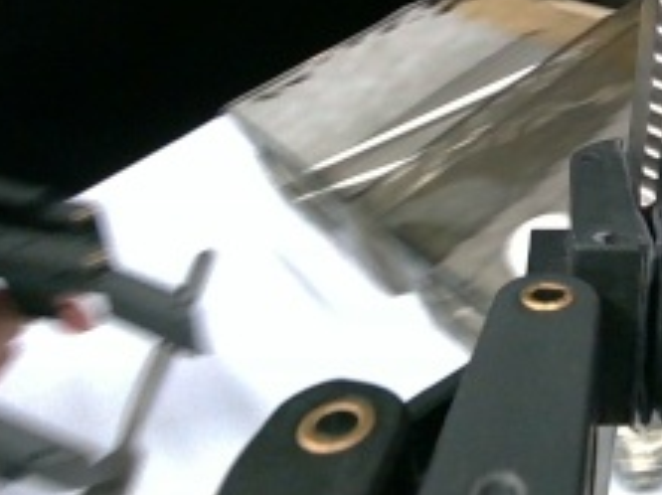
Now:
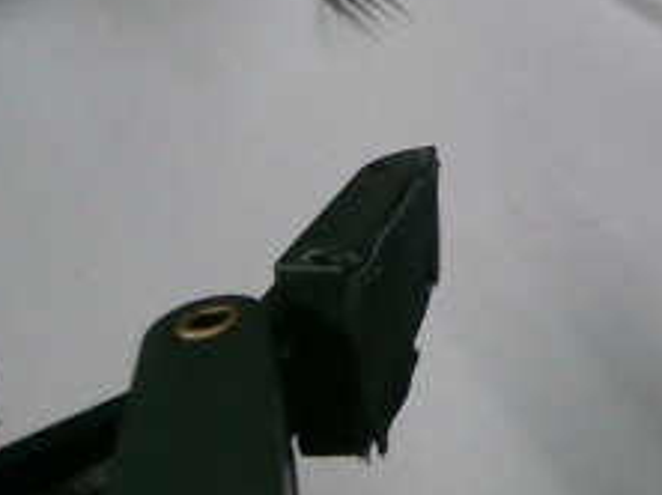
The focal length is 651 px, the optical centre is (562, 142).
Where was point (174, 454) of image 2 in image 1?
on the gripper
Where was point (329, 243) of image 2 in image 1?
on the gripper
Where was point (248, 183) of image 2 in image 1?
out of view
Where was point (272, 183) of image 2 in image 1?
out of view
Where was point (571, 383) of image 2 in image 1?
out of view
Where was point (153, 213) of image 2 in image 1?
out of view
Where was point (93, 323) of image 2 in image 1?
out of view
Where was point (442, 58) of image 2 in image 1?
out of view
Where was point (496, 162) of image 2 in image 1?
out of view
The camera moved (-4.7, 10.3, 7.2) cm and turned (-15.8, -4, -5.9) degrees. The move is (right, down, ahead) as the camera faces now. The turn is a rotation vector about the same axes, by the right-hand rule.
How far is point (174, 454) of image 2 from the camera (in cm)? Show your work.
Match in image 1: it moves with the camera, so can't triangulate
Depth ≈ 5.0 cm
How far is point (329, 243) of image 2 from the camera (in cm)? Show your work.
Match in image 1: it moves with the camera, so can't triangulate
Depth ≈ 7.2 cm
